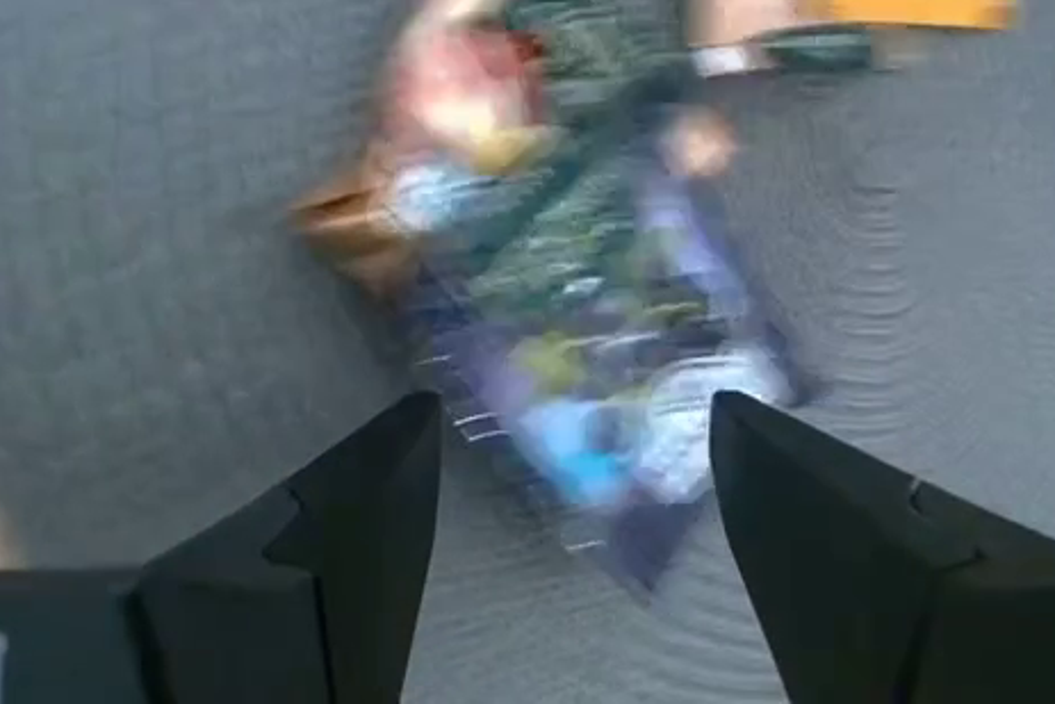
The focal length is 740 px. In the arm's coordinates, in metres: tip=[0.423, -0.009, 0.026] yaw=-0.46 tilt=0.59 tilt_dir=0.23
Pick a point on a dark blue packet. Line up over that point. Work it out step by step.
Dark blue packet: pixel (609, 340)
Where the gripper would land: (522, 414)
Gap right in the picture ≈ 0.016 m
Gap up in the picture ≈ 0.012 m
Picture right, in the arm's axes = (cos(yaw), sin(yaw)) = (cos(-0.46), sin(-0.46)) = (0.896, -0.444)
Picture up, in the arm's axes = (-sin(yaw), cos(yaw)) = (0.444, 0.896)
Move = gap right * picture right + gap up * picture up = 0.016 * (0.896, -0.444) + 0.012 * (0.444, 0.896) = (0.020, 0.004) m
Target = tip + move = (0.423, -0.009) + (0.020, 0.004) = (0.443, -0.005) m
Length of the move = sqrt(0.020^2 + 0.004^2) = 0.02040 m
Lined up before the move (within 0.02 m)? 0.02040 >= 0.02, so no
